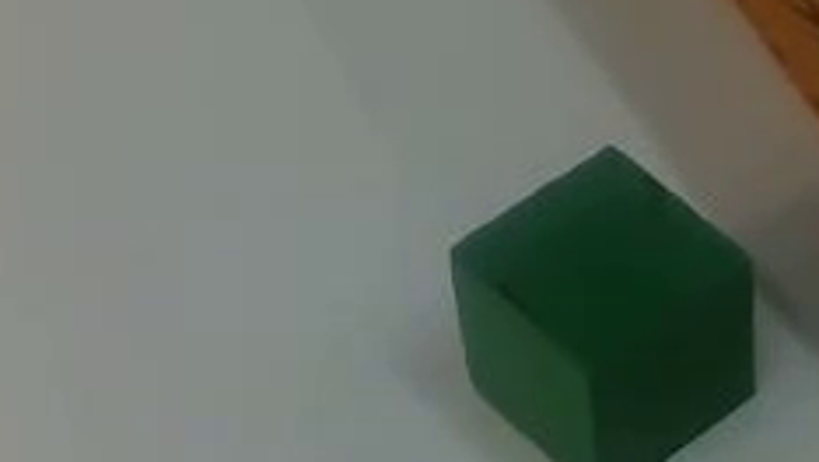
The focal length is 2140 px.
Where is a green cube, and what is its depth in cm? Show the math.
Location: (600, 295)
Edges: (524, 204), (695, 434)
Apparent size = sqrt((695 - 524)^2 + (434 - 204)^2) = 287 px
Real size ≈ 6.6 cm
Distance = focal length * real size / apparent size = 2140 * 6.6 / 287 = 49.2 cm
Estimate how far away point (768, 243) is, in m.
0.544
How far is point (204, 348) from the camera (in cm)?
52.6
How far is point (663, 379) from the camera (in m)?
0.478
